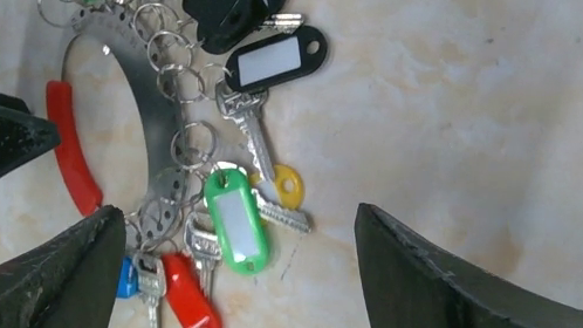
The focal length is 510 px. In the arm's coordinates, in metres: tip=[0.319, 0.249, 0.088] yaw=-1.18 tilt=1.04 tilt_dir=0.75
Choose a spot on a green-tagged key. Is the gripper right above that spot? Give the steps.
Green-tagged key: pixel (227, 195)
Spot straight below the gripper: (330, 206)
Error right in the image ≈ -0.045 m
Error up in the image ≈ 0.004 m
Image right, in the arm's axes = (cos(yaw), sin(yaw)) = (cos(-1.18), sin(-1.18)) = (0.381, -0.925)
Image up, in the arm's axes = (-sin(yaw), cos(yaw)) = (0.925, 0.381)
Move = error right × image right + error up × image up = -0.045 × (0.381, -0.925) + 0.004 × (0.925, 0.381) = (-0.013, 0.043) m
Goal = tip + move = (0.319, 0.249) + (-0.013, 0.043) = (0.306, 0.292) m
Length of the move = √((-0.013)² + 0.043²) = 0.045 m
Lined up (within 0.02 m)? 0.045 ≥ 0.02, so no
